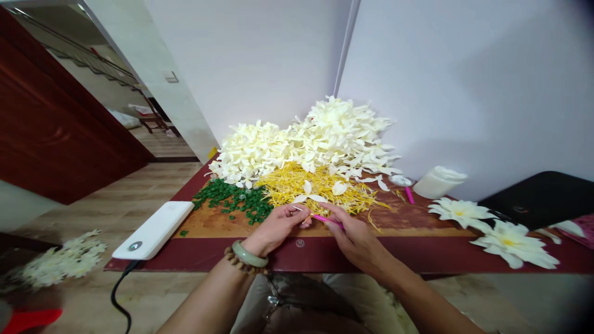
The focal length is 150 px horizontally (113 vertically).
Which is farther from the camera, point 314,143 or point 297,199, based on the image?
point 314,143

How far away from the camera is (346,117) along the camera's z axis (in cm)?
40.8

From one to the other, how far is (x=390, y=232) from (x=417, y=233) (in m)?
0.06

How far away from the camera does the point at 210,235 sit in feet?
1.03

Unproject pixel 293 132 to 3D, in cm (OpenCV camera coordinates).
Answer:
(1.2, -15.7, 50.1)

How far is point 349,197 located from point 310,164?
0.515 ft

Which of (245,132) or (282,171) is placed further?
(245,132)

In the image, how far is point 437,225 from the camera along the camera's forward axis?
0.32m

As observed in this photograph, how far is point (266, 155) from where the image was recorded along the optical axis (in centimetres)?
43.4

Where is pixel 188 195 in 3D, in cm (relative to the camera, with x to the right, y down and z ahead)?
(-29.9, 11.2, 42.8)

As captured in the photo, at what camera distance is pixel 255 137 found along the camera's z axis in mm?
462

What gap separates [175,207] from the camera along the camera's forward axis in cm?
35.1

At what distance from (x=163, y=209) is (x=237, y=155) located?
25.2 cm

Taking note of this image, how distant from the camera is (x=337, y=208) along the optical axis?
0.24 meters

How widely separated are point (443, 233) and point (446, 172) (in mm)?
183

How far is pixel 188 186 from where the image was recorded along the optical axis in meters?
0.46

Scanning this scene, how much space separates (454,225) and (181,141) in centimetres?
445.6

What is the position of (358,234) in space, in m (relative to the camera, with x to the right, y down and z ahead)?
(0.098, 0.129, 0.209)

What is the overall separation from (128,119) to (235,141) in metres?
5.23

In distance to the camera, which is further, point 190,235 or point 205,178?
point 205,178

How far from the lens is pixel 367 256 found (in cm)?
19.3
